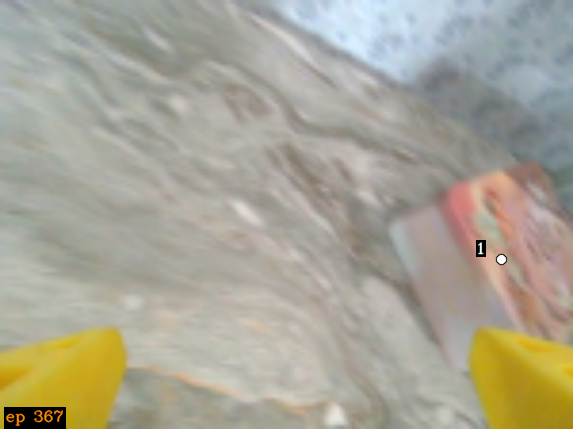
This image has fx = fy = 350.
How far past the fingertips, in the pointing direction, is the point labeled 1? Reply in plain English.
Approx. 21.0 cm.
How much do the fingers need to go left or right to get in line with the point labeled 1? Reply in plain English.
From here, 19.4 cm to the right.
